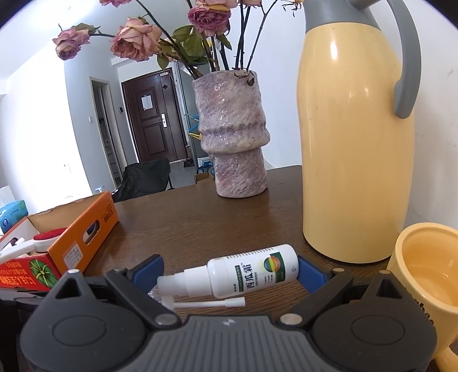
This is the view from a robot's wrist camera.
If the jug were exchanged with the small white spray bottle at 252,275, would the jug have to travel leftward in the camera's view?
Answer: yes
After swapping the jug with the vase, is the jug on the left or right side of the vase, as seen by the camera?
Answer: left
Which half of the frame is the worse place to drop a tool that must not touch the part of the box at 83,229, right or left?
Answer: left
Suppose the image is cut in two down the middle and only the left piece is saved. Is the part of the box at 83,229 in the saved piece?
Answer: yes
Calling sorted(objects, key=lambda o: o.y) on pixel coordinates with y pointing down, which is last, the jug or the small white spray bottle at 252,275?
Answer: the small white spray bottle
